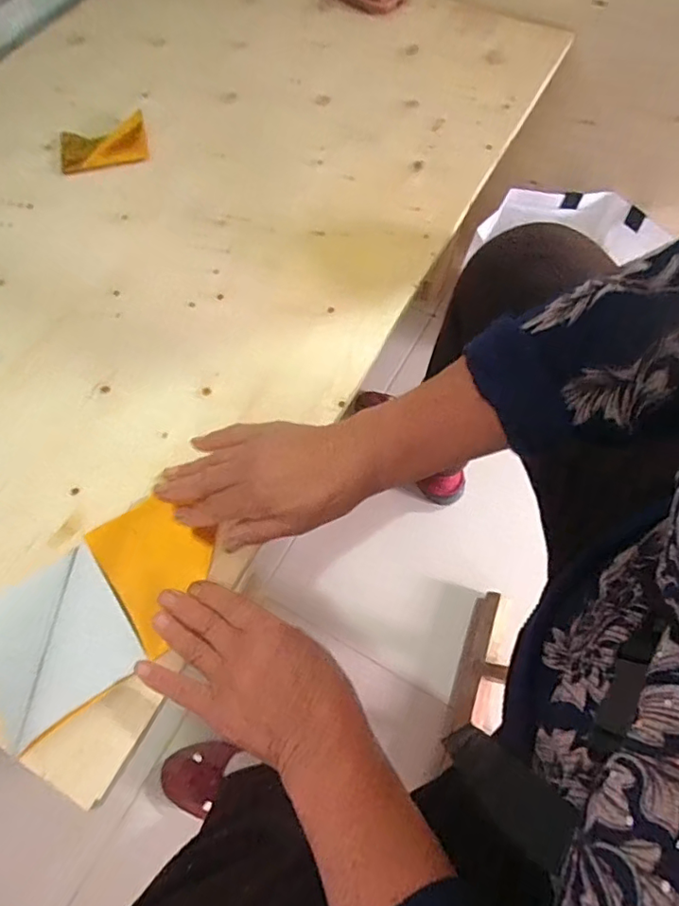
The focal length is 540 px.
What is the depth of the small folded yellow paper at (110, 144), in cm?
62.7
